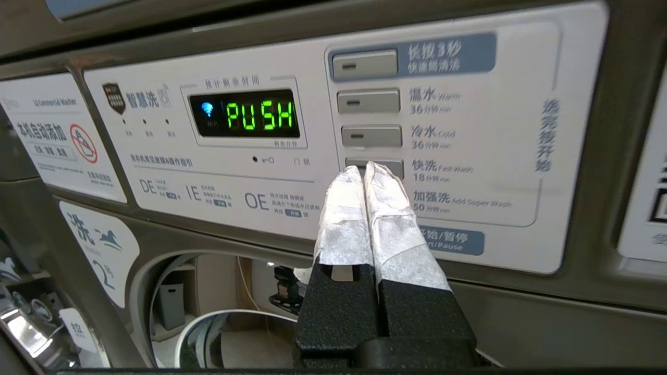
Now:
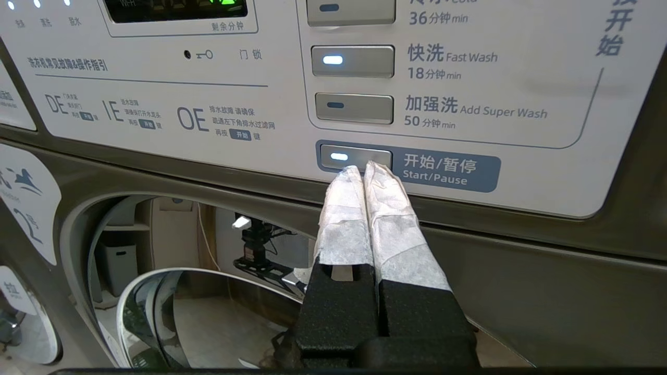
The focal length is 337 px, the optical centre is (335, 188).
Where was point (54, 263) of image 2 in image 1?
[122, 306]
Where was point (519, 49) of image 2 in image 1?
[485, 166]
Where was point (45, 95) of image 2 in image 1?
[140, 180]
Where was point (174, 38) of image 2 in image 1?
[245, 148]
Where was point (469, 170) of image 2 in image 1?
[462, 240]
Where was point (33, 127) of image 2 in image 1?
[125, 201]
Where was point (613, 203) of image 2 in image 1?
[567, 263]
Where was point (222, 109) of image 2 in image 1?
[279, 195]
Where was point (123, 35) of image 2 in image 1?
[207, 145]
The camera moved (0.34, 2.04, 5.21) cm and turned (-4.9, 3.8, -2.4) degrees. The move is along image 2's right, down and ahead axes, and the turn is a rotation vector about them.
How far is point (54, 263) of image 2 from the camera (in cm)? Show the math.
In image 1: (122, 306)
Lens distortion: small
Corrected for the turn = (122, 306) rotated by (4.9, -3.8, 2.4) degrees = (91, 270)
Shift in x = 91 − 54 = 37 px
Pixels from centre = 91 − 335 = -244 px
Depth = (focal length × move right − pixels from centre × move ahead) / shift = (337 × 0.34 − (-244) × 5.21) / 37 = (114.58 − (-1271.24)) / 37 = 1385.82 / 37 = 37.5 cm
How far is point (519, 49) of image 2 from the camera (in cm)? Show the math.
In image 1: (485, 166)
Lens distortion: small
Corrected for the turn = (485, 166) rotated by (4.9, -3.8, 2.4) degrees = (461, 144)
Shift in y = 144 − 49 = 95 px
Pixels from centre = 144 − 188 = -44 px
Depth = (focal length × move down − pixels from centre × move ahead) / shift = (337 × 2.04 − (-44) × 5.21) / 95 = (687.48 − (-229.24)) / 95 = 916.72 / 95 = 9.6 cm
